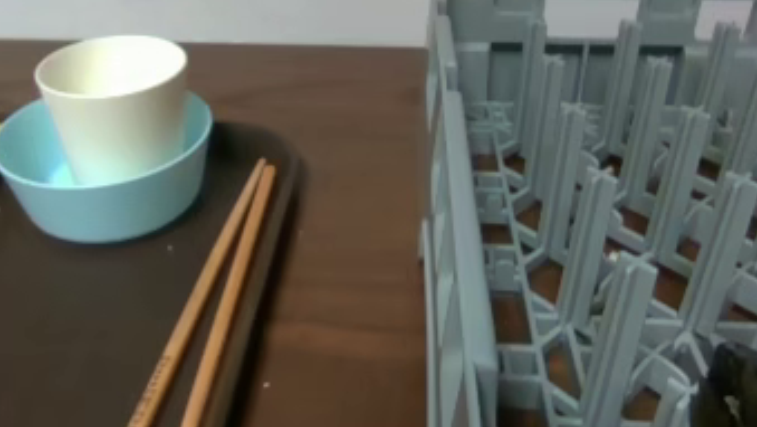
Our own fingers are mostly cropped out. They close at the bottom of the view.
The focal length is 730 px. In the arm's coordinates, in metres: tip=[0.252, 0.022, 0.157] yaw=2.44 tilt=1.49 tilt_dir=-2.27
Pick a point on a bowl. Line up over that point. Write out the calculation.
Bowl: pixel (83, 213)
Spot straight below the gripper: below the picture
Error right in the picture ≈ -0.131 m
Error up in the picture ≈ 0.237 m
Picture right, in the arm's axes = (cos(yaw), sin(yaw)) = (cos(2.44), sin(2.44)) = (-0.764, 0.645)
Picture up, in the arm's axes = (-sin(yaw), cos(yaw)) = (-0.645, -0.764)
Move = error right * picture right + error up * picture up = -0.131 * (-0.764, 0.645) + 0.237 * (-0.645, -0.764) = (-0.053, -0.266) m
Goal = tip + move = (0.252, 0.022) + (-0.053, -0.266) = (0.199, -0.244) m
Distance to move = sqrt((-0.053)^2 + (-0.266)^2) = 0.271 m
Lined up before the move (within 0.02 m)? 0.271 >= 0.02, so no
